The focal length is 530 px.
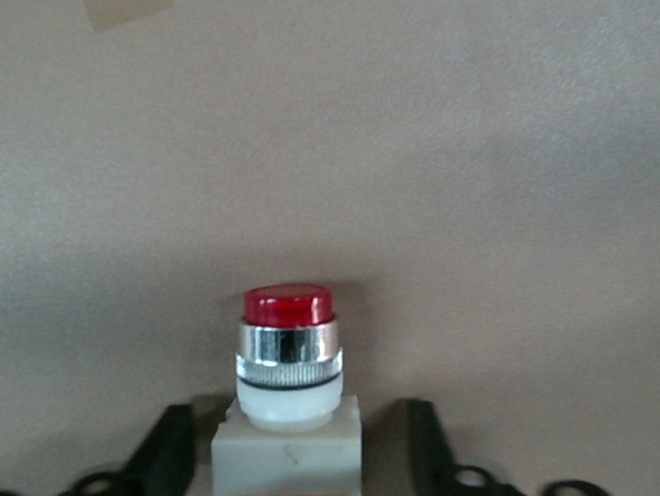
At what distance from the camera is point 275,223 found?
14.9 cm

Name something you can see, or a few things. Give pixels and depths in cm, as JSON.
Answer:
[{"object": "red button", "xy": [289, 418], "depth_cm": 13.6}]

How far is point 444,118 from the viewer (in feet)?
0.48

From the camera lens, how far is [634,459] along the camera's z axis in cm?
15.6

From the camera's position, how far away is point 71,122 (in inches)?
5.77

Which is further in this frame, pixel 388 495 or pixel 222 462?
pixel 388 495

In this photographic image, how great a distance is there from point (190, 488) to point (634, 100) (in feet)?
0.56

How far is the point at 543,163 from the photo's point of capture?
0.482 feet

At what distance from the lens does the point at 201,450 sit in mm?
157

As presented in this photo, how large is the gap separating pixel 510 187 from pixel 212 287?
89mm

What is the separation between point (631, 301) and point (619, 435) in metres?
0.04

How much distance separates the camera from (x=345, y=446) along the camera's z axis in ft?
0.45

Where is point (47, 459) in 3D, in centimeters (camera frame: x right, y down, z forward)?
(-8.3, 6.2, 15.7)

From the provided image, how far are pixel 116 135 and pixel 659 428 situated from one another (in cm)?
17.7

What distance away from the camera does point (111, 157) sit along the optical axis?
5.81 inches

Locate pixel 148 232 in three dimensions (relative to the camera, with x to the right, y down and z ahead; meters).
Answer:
(-0.051, -0.004, 0.150)
